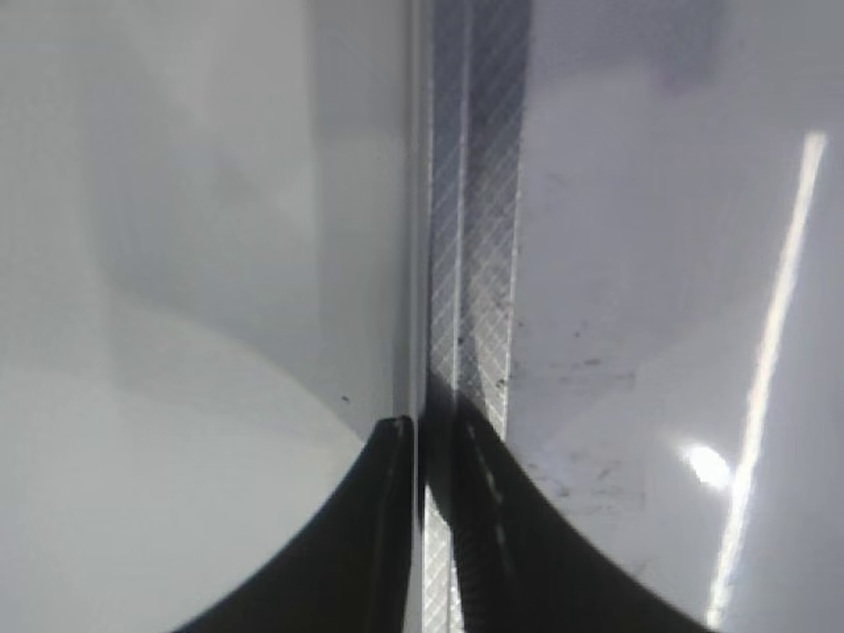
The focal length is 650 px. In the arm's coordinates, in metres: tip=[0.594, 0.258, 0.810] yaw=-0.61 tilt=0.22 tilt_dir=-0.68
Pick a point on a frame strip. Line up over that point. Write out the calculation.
Frame strip: pixel (478, 198)
Going straight down, the gripper lands at: (433, 463)
Error right in the image ≈ 0.007 m
Error up in the image ≈ 0.050 m
Image right, in the arm's axes = (cos(yaw), sin(yaw)) = (cos(-0.61), sin(-0.61)) = (0.820, -0.573)
Image up, in the arm's axes = (-sin(yaw), cos(yaw)) = (0.573, 0.820)
Move = error right × image right + error up × image up = 0.007 × (0.820, -0.573) + 0.050 × (0.573, 0.820) = (0.034, 0.037) m
Goal = tip + move = (0.594, 0.258) + (0.034, 0.037) = (0.628, 0.295) m
Length of the move = √(0.034² + 0.037²) = 0.050 m
Lined up already (within 0.02 m)? 0.050 ≥ 0.02, so no
